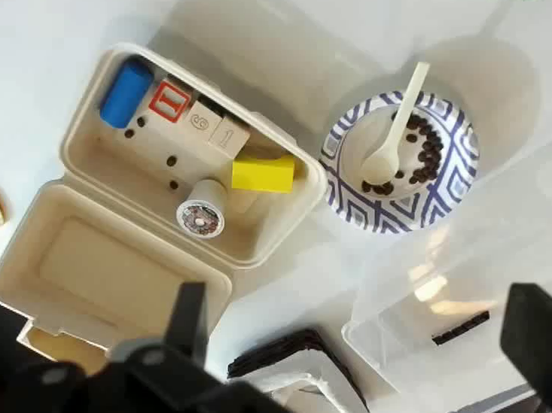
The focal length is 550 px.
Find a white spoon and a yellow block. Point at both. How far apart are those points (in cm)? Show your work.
White spoon: pixel (380, 166), depth ~ 56.2 cm
Yellow block: pixel (260, 174), depth ~ 54.5 cm
Gap in the image plane ~ 12.3 cm
Depth gap = 56.2 - 54.5 = 1.7 cm
Distance = sqrt(gap in the image plane**2 + depth gap**2) = sqrt(12.3**2 + 1.7**2) = 12.4 cm
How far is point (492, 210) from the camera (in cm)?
56.0
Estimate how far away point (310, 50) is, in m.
0.509
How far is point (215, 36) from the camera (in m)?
0.508
